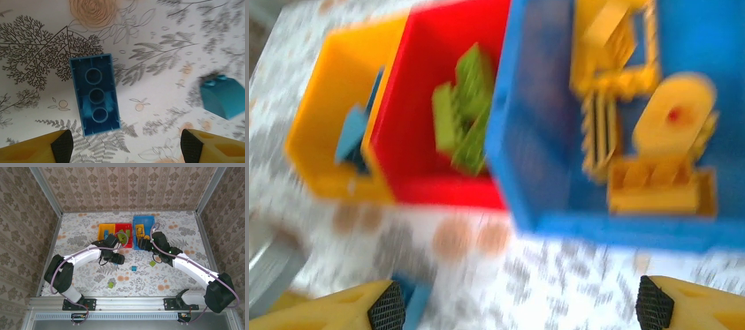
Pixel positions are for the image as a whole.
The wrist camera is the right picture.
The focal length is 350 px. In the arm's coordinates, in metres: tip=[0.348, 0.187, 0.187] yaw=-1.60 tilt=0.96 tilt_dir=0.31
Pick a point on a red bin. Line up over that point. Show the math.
Red bin: at (443, 188)
Where the gripper would land: (625, 313)
Offset right in the image ≈ -0.123 m
Offset up in the image ≈ 0.095 m
Image right, in the arm's axes = (cos(yaw), sin(yaw)) = (cos(-1.60), sin(-1.60)) = (-0.029, -1.000)
Image up, in the arm's axes = (-sin(yaw), cos(yaw)) = (1.000, -0.029)
Move = offset right × image right + offset up × image up = -0.123 × (-0.029, -1.000) + 0.095 × (1.000, -0.029) = (0.099, 0.120) m
Goal = tip + move = (0.348, 0.187) + (0.099, 0.120) = (0.447, 0.307) m
Distance to move = √(0.099² + 0.120²) = 0.156 m
Lined up already (within 0.02 m)? 0.156 ≥ 0.02, so no
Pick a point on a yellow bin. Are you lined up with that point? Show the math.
Yellow bin: at (323, 102)
Where the gripper would land: (625, 313)
Offset right in the image ≈ -0.267 m
Offset up in the image ≈ 0.210 m
Image right, in the arm's axes = (cos(yaw), sin(yaw)) = (cos(-1.60), sin(-1.60)) = (-0.029, -1.000)
Image up, in the arm's axes = (-sin(yaw), cos(yaw)) = (1.000, -0.029)
Move = offset right × image right + offset up × image up = -0.267 × (-0.029, -1.000) + 0.210 × (1.000, -0.029) = (0.218, 0.261) m
Goal = tip + move = (0.348, 0.187) + (0.218, 0.261) = (0.566, 0.448) m
Distance to move = √(0.218² + 0.261²) = 0.340 m
Lined up (within 0.02 m)? 0.340 ≥ 0.02, so no
